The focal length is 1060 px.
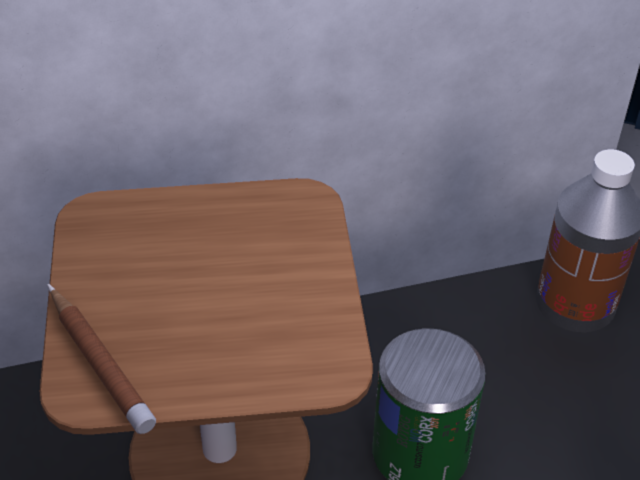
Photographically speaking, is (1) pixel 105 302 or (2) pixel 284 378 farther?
(1) pixel 105 302

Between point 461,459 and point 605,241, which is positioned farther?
point 605,241

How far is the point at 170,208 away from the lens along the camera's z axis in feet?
2.40

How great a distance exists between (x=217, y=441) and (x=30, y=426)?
0.523ft

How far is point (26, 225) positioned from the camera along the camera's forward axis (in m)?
1.20

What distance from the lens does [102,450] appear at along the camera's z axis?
81.7cm

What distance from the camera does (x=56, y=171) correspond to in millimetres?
1161

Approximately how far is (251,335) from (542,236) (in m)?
0.89

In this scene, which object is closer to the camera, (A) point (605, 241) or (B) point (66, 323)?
(B) point (66, 323)

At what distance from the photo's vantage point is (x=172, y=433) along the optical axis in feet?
2.69

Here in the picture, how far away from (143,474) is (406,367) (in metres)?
0.22

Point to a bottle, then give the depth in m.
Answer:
(591,246), 0.835 m

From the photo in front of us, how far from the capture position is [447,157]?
1310 mm

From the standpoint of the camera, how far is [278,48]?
3.697 feet

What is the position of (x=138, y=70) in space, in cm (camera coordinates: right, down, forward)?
(-18.7, -17.5, 109.8)

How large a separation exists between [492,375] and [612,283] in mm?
123

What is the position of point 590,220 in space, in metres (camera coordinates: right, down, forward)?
(0.210, -0.015, 0.826)

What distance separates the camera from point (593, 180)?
2.710 feet
